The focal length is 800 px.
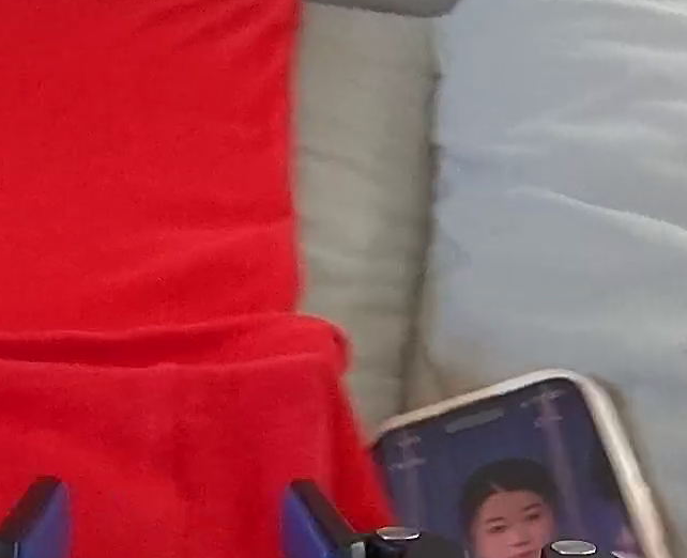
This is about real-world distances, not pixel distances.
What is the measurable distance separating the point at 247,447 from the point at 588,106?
238 mm

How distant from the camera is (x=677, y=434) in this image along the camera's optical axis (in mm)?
225

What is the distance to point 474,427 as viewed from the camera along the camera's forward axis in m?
0.247

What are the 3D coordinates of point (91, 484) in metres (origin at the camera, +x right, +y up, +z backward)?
(-0.067, -0.055, -0.202)

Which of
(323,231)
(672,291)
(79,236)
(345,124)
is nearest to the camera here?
(672,291)

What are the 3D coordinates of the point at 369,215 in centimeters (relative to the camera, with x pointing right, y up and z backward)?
(1.3, 3.0, -37.2)

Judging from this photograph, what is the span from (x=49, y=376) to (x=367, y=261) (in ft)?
0.519

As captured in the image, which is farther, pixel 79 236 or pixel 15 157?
pixel 15 157

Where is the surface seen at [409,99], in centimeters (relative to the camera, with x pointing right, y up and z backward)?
(4.0, 10.4, -46.0)

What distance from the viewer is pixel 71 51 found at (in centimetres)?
42.9

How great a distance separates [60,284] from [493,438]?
0.546 feet

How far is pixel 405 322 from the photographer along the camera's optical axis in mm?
328

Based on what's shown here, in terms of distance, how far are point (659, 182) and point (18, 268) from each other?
0.843 feet

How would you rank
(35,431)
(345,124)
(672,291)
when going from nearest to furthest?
1. (35,431)
2. (672,291)
3. (345,124)

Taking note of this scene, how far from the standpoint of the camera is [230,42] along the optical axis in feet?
1.474

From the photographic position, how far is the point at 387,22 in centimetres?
52.2

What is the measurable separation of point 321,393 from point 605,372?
9.4cm

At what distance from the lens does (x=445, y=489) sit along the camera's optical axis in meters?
0.234

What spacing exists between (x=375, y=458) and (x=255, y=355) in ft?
0.165

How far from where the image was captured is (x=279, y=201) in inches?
13.74

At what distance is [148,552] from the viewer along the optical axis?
0.619 ft

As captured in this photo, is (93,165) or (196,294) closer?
(196,294)

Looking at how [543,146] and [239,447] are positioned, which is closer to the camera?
[239,447]
